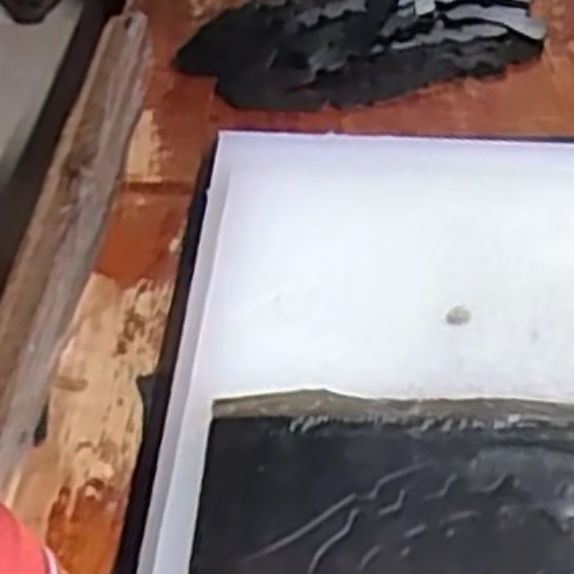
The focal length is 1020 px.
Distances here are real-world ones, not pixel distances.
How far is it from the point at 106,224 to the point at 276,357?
200 mm

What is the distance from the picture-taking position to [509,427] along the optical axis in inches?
20.08

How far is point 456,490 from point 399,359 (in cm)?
8.5

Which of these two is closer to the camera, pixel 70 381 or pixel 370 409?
pixel 370 409

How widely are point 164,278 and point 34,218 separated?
94 mm

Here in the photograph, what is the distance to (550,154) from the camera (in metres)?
0.70

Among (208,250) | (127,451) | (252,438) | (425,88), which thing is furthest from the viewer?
(425,88)

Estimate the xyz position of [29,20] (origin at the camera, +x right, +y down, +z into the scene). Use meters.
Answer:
(-0.318, -0.332, 1.271)

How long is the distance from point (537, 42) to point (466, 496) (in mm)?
480

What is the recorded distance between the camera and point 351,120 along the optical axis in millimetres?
776

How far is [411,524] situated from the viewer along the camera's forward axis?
478 mm

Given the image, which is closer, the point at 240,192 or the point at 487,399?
the point at 487,399

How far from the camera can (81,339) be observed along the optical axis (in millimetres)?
628

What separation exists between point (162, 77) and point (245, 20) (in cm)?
8.4

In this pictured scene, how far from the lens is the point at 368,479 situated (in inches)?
19.41

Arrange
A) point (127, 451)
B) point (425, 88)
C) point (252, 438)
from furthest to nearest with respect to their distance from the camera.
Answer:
1. point (425, 88)
2. point (127, 451)
3. point (252, 438)

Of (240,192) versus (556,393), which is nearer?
(556,393)

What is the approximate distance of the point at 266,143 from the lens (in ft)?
2.38

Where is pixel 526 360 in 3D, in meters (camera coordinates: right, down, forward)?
(0.128, 0.040, 0.544)

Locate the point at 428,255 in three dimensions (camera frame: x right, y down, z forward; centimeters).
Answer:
(8.7, -1.9, 61.9)

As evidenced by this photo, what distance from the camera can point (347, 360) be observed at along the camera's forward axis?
55.0cm

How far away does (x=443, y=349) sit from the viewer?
555 millimetres

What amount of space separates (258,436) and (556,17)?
1.811 feet
